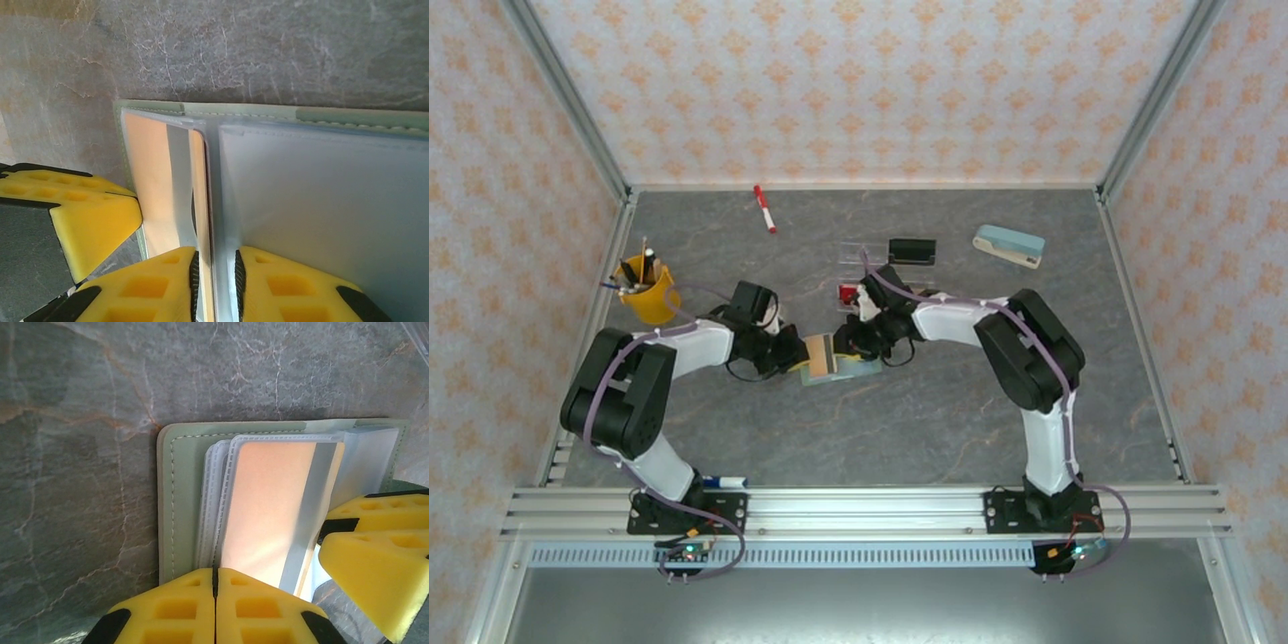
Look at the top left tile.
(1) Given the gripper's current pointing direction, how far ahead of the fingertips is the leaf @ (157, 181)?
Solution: 0.04 m from the fingertips.
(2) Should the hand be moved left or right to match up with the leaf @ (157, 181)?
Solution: left
